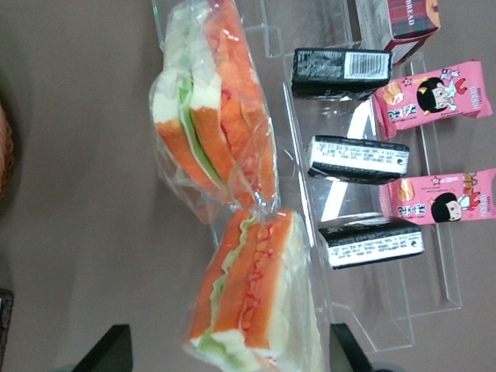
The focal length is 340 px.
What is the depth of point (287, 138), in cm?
38.8
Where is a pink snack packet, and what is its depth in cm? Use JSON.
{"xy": [412, 101], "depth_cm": 32.6}
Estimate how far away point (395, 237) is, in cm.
25.9
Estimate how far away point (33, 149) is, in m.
0.40
